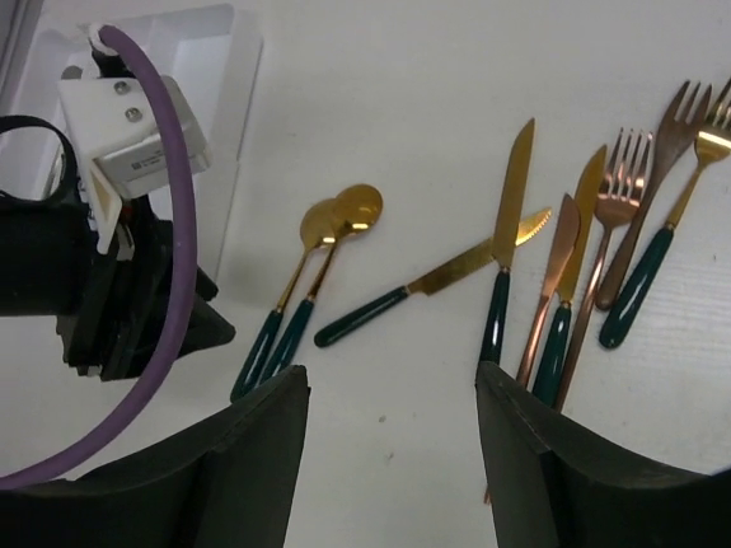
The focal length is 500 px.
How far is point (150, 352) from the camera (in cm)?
28.4
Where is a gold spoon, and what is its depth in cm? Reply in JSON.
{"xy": [357, 206], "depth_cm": 39.5}
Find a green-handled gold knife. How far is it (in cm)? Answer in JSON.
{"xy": [547, 384], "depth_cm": 32.0}
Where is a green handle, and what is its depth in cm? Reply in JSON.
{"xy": [617, 324], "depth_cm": 31.3}
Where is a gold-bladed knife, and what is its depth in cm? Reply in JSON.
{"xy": [478, 254], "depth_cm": 35.6}
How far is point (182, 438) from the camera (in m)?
0.09
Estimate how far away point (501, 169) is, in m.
0.36
